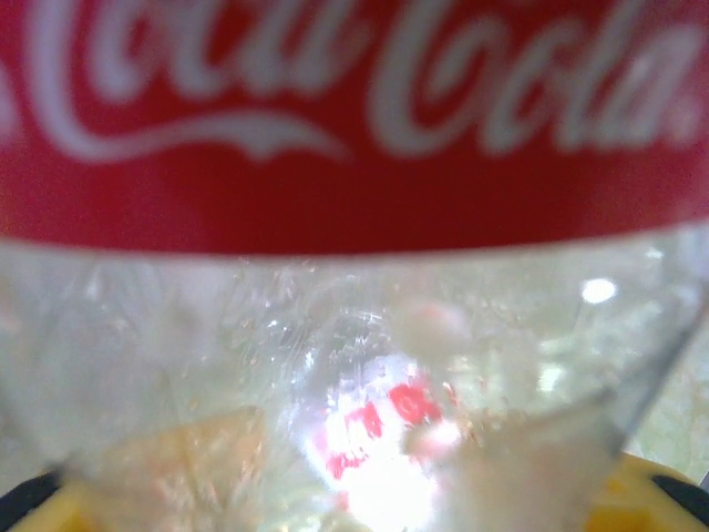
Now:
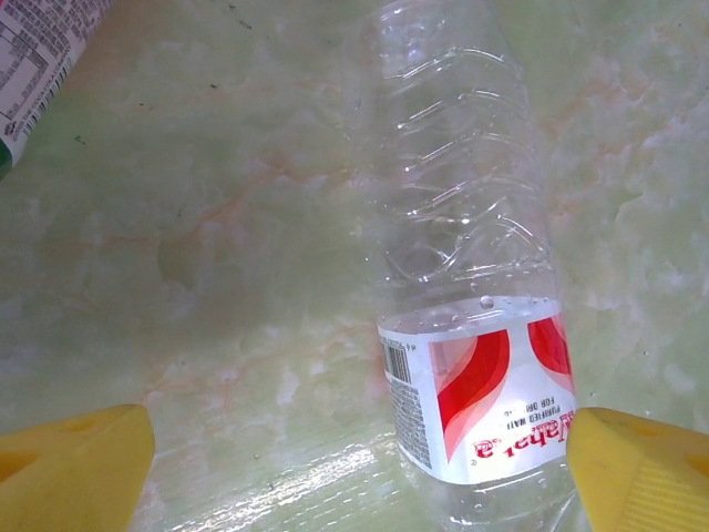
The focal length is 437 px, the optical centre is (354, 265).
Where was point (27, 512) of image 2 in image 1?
on the gripper
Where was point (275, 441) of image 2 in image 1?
out of view
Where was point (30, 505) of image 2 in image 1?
on the gripper
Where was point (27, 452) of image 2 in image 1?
on the gripper
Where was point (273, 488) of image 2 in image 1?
out of view
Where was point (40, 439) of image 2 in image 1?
on the gripper
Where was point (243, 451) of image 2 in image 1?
out of view
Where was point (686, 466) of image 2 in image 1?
on the gripper
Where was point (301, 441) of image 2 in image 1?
out of view
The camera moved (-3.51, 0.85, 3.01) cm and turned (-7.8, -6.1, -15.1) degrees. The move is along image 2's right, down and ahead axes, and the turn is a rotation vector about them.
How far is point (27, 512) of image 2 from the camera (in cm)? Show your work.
Match in image 1: it moves with the camera, so can't triangulate
Estimated depth ≈ 6.1 cm
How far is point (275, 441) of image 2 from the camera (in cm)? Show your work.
Match in image 1: out of view, so can't triangulate
Estimated depth ≈ 17.2 cm
